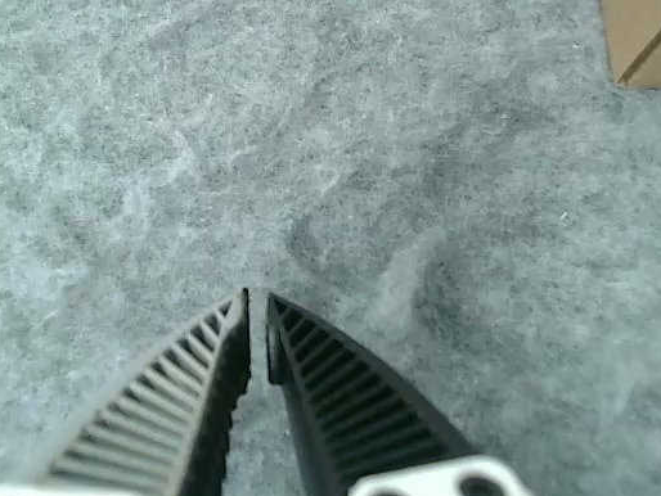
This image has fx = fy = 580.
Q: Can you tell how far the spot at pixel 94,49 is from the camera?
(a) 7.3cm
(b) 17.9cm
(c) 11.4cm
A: (b)
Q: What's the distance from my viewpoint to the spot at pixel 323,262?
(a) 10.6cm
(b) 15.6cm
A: (b)
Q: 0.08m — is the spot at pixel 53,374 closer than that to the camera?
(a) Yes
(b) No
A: (b)
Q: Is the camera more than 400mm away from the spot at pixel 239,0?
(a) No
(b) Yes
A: (a)
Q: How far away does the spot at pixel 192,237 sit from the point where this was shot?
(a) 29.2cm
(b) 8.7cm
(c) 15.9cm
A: (c)
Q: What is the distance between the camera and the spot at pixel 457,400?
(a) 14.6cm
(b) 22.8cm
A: (a)
